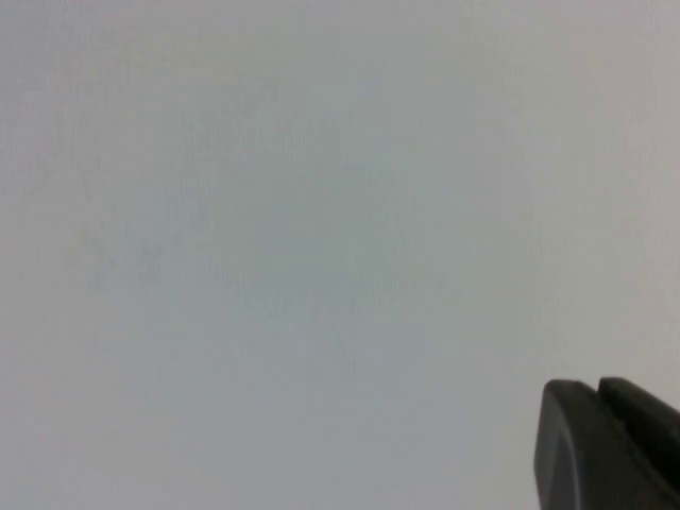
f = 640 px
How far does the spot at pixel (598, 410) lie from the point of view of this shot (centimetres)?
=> 9.8 cm
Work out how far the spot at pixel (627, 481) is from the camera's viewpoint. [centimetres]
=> 8.0 cm
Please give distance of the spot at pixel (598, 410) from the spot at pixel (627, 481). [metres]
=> 0.020 m
